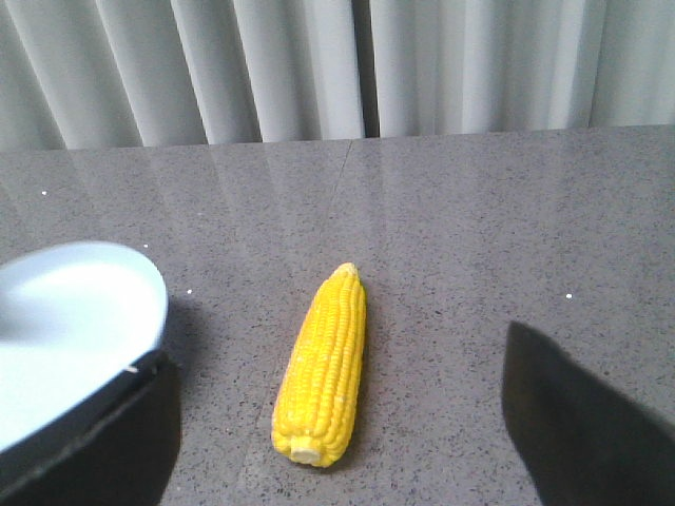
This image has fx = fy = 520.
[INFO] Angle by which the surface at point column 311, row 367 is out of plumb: 87°
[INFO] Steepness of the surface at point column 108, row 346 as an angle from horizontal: 2°
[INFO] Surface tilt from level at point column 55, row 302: 72°
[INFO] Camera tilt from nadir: 55°
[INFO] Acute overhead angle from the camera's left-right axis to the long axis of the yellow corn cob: 77°
